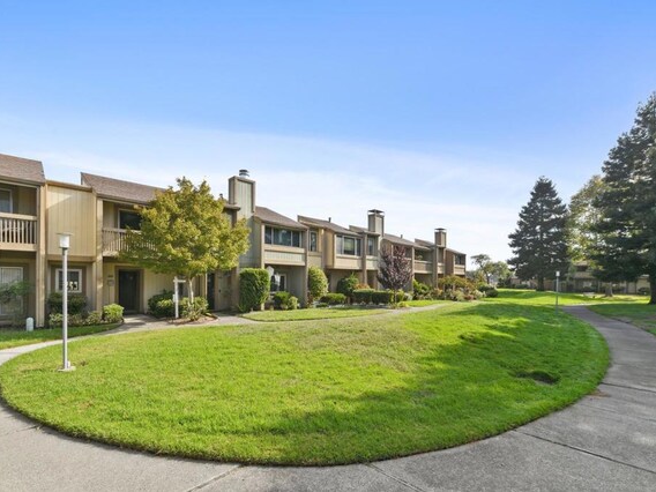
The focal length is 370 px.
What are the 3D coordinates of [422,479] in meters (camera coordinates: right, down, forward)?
(0.95, 2.39, 3.85)

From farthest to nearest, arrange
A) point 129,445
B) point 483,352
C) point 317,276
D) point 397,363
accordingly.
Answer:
point 317,276 > point 483,352 > point 397,363 > point 129,445

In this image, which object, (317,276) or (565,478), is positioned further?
(317,276)

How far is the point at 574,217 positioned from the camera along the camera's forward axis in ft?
168

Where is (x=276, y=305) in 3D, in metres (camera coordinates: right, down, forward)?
(-3.31, 3.78, 23.52)

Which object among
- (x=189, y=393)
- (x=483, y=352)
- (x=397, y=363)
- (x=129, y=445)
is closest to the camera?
(x=129, y=445)

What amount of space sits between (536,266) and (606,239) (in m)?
23.0

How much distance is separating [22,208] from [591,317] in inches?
1173

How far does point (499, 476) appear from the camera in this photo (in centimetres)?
400

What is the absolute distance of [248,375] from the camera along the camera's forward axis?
6904mm

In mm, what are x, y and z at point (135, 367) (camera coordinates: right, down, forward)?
(-3932, 2484, 7429)

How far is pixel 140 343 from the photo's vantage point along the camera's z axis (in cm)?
964

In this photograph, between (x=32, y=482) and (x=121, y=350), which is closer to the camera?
(x=32, y=482)

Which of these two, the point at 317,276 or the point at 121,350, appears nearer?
the point at 121,350

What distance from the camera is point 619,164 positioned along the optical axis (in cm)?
3509

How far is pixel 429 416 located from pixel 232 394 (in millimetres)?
3056

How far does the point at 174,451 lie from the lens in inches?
166

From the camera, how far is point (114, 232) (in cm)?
1692

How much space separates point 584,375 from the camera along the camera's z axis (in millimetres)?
8498

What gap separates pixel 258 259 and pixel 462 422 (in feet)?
62.4

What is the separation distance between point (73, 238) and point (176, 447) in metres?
15.4

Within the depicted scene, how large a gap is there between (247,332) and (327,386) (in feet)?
14.7

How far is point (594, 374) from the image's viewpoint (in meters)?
8.65
